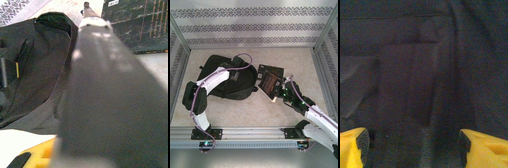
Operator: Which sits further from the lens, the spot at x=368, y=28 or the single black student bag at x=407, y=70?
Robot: the spot at x=368, y=28
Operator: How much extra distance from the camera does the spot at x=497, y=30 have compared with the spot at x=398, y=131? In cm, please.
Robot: 2.3 centimeters
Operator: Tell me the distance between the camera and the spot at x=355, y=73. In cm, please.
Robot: 11.5 centimeters
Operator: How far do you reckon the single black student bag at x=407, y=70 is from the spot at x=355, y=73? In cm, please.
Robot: 4.8 centimeters
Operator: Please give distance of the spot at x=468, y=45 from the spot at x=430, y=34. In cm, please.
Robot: 3.3 centimeters
